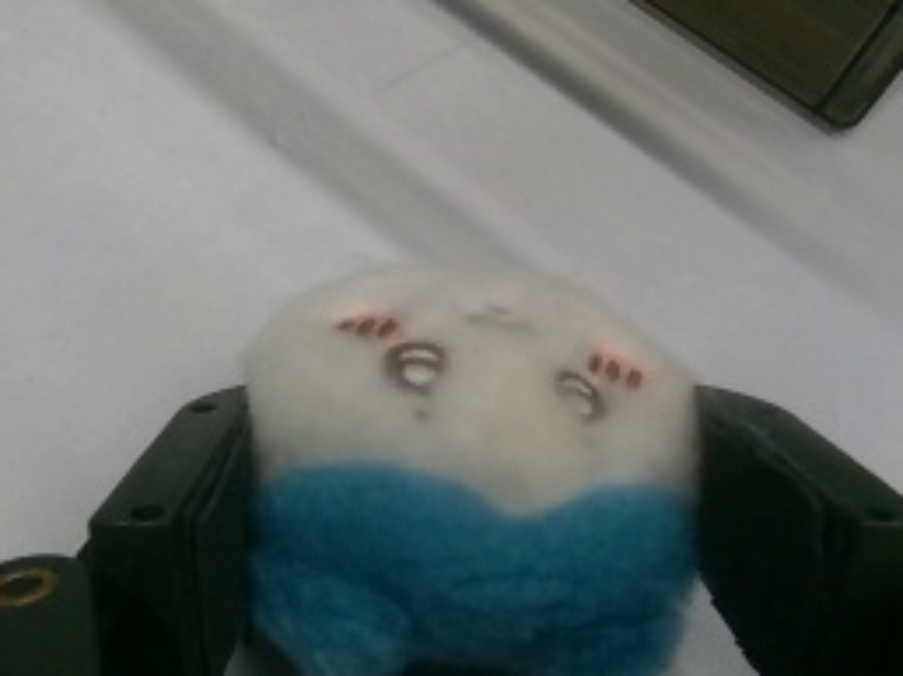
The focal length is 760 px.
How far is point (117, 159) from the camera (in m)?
0.145
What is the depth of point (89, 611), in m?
0.062
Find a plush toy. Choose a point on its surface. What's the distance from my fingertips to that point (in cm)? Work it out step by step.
Where the fingertips would meet: pixel (475, 464), depth ≈ 11.2 cm
Plush toy: pixel (474, 411), depth ≈ 8.1 cm
Forward = object depth − fingertip depth = 8.1 − 11.2 = -3.1 cm
Right of the fingertips ≈ -0.3 cm
Down from the fingertips ≈ -0.7 cm
Distance = √(forward² + right² + down²) = √((-3.1)² + (-0.3)² + (-0.7)²) = 3.2 cm
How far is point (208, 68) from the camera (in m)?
0.163
